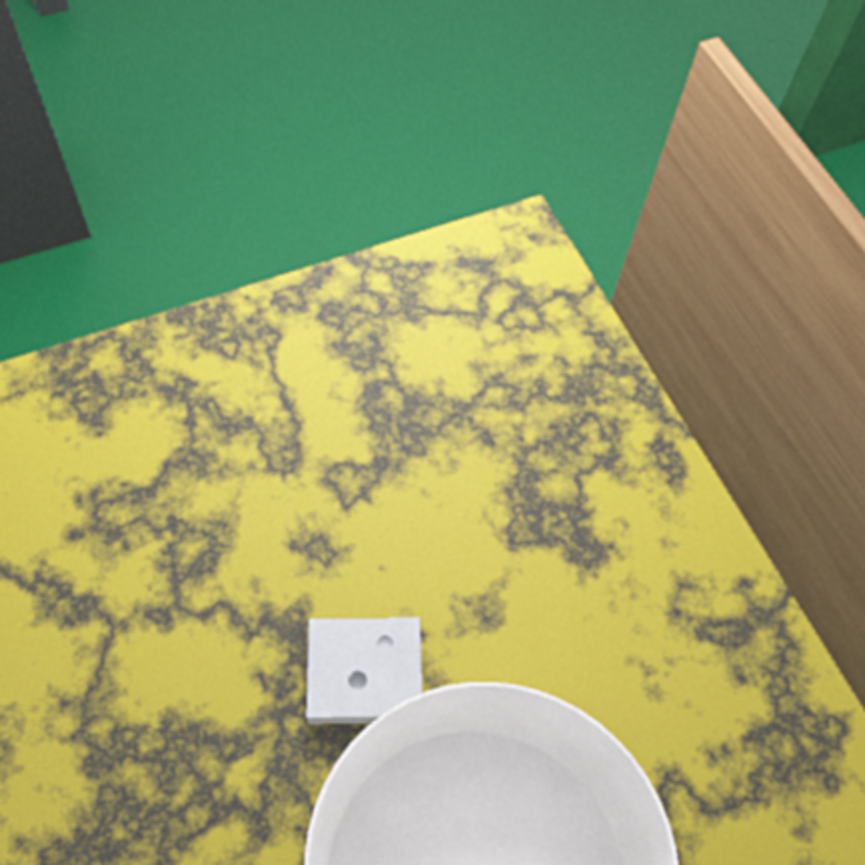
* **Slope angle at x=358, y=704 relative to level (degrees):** 0
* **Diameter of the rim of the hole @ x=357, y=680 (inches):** 0.6
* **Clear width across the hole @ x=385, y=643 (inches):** 0.5
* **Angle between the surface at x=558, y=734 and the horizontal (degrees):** 85
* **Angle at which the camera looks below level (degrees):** 60
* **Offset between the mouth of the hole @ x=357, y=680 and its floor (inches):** 0.3
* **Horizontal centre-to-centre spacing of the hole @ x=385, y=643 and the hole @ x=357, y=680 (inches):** 1.4
